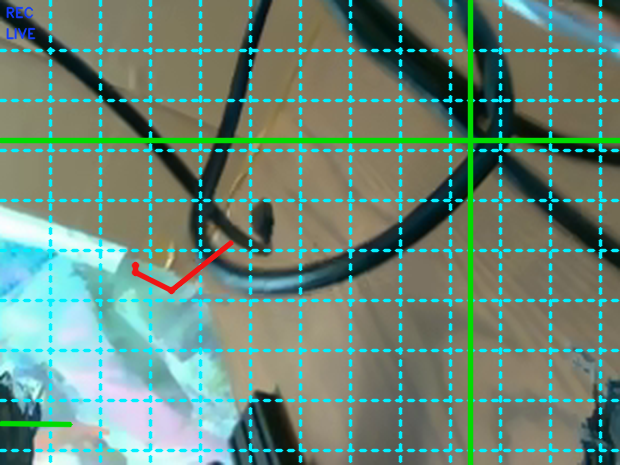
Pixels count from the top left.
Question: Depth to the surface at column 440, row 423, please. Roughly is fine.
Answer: About 0.44 m

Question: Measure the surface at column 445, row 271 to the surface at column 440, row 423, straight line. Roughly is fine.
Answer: About 0.10 m

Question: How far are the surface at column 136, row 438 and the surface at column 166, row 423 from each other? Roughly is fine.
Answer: About 0.05 m

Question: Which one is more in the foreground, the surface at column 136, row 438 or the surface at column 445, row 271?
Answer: The surface at column 445, row 271

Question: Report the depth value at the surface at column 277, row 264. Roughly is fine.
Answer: About 0.74 m

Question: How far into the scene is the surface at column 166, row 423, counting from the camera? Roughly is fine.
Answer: About 1.09 m

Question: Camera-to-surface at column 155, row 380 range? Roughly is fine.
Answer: About 1.05 m

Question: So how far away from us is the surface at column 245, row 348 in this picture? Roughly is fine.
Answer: About 0.75 m

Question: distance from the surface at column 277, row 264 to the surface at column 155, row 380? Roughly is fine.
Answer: About 0.41 m

